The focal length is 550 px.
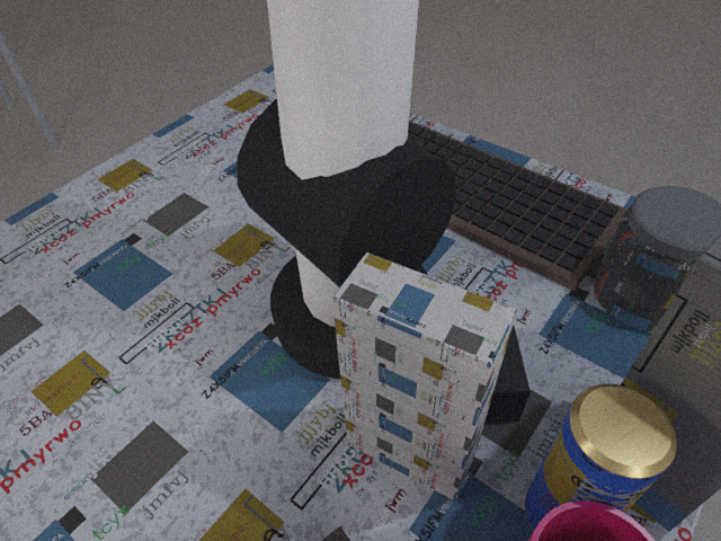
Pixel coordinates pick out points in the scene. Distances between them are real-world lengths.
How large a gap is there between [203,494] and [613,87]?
7.303 ft

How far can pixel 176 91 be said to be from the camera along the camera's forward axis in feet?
7.24

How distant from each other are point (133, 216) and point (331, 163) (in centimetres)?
36.3

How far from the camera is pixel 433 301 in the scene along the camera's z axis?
0.29m

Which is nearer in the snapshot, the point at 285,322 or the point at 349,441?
the point at 349,441

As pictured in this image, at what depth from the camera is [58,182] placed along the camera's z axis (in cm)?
182.9

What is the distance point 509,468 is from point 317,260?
211mm

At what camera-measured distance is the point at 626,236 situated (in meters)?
0.45

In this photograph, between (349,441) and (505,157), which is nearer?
(349,441)

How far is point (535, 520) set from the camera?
364 millimetres

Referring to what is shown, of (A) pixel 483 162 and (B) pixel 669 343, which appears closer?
(B) pixel 669 343

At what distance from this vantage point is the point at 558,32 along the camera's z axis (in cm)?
246.1

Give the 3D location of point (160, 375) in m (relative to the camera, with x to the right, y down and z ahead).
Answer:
(-0.172, 0.090, 0.470)

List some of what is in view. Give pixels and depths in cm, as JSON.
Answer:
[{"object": "box", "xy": [417, 369], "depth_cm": 29.7}, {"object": "keyboard", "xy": [523, 211], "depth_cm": 57.3}, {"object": "jar", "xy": [655, 253], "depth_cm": 42.8}, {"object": "can", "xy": [603, 452], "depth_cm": 27.5}]

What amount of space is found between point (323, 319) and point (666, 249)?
27.3 cm

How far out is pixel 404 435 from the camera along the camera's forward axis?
0.36m

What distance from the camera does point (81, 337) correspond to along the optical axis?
50.1cm

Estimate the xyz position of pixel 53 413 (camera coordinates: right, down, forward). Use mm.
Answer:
(-252, 117, 449)
